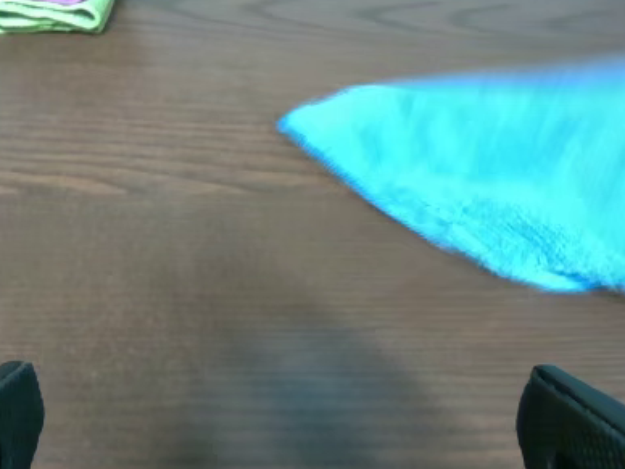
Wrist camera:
To point directly at the lime-green cloth at (2, 13), which way does the arm need to shift in the wrist camera view, upward or downward?
Up
How far laterally do the gripper fingers have to travel to be aligned with the lime-green cloth at (2, 13)?
8.7 inches left
camera to the lime-green cloth at (2, 13) distance pls
16.4 inches
